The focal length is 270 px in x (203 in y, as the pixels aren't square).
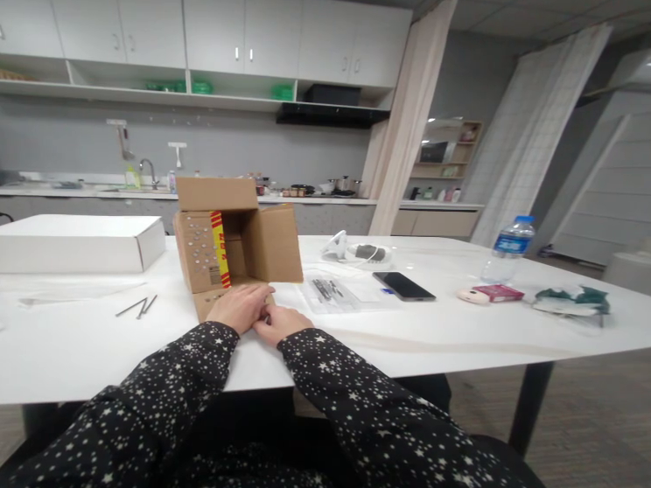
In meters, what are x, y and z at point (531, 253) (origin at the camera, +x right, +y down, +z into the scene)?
(2.901, 0.207, 4.581)

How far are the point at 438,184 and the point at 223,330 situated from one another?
371.3 cm

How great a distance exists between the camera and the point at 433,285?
2.402 feet

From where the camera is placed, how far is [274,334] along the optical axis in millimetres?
389

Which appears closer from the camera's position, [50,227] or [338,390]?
[338,390]

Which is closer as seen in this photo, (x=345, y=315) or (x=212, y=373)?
(x=212, y=373)

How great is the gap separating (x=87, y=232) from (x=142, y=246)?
0.133 meters

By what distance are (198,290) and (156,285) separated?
0.602ft

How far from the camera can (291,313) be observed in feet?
1.390

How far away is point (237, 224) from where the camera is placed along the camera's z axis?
65.9 centimetres

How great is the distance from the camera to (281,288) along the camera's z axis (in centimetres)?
63.7

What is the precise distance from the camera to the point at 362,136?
2864 mm

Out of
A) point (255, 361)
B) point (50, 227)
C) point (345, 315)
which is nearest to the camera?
point (255, 361)

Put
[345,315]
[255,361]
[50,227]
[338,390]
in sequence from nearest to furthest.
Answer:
[338,390]
[255,361]
[345,315]
[50,227]

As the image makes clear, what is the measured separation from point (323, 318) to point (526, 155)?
3.091 metres

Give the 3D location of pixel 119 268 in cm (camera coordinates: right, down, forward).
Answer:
(-51.3, 8.2, 60.3)

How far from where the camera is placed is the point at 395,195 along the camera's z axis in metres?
2.491

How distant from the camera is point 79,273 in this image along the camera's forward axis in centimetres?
60.4

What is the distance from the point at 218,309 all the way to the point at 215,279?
0.115 meters

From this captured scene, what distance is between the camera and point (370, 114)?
2.483 m

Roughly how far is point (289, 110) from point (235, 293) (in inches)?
91.92

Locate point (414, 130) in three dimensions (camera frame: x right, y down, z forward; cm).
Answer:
(63.3, -111.8, 227.8)
